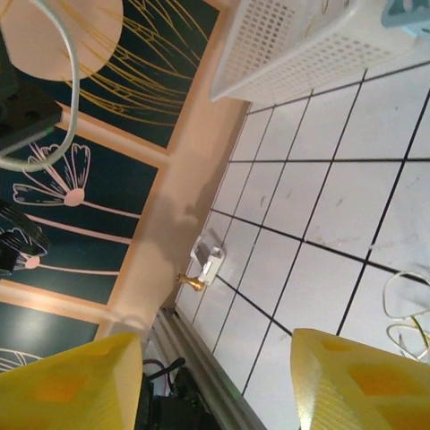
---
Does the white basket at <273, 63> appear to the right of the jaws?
yes
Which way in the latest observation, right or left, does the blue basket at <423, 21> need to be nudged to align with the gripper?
left
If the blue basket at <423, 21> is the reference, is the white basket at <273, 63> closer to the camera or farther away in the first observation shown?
farther
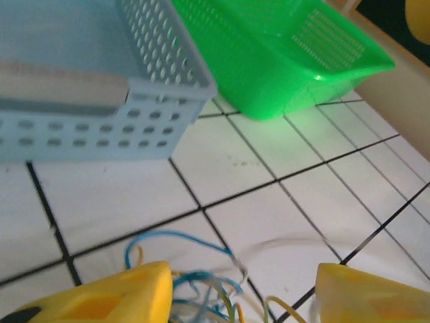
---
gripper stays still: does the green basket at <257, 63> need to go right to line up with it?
no
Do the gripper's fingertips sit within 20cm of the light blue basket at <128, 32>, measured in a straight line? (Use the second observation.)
no
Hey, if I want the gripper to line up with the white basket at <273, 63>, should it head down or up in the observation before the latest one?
up
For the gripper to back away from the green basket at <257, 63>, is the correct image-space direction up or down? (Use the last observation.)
down
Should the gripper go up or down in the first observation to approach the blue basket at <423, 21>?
up
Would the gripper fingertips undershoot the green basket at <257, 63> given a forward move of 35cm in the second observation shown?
no
